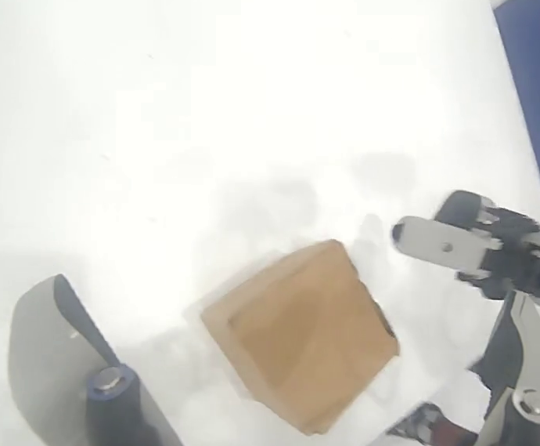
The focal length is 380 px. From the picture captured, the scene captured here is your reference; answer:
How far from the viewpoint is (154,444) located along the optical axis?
0.069 metres

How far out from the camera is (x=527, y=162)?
1.389 ft

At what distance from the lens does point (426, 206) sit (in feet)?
1.158

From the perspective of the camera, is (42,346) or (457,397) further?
(457,397)

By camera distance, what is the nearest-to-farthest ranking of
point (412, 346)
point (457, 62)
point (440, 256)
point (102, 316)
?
point (440, 256), point (102, 316), point (412, 346), point (457, 62)

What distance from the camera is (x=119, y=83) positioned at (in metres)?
0.270

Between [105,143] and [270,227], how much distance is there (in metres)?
0.120

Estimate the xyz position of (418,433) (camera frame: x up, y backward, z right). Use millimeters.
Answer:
(-600, -950, 419)

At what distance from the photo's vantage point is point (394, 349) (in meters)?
0.216

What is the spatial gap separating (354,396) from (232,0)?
29.9cm

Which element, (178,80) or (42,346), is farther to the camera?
(178,80)

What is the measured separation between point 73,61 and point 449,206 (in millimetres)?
280

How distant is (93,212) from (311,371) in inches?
6.54

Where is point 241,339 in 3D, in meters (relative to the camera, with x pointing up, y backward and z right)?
(-0.057, -0.181, -0.014)

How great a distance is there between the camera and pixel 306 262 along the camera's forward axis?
20.2 cm

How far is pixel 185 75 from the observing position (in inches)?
11.32

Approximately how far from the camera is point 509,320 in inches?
3.83

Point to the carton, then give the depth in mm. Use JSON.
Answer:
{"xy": [301, 342], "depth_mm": 191}
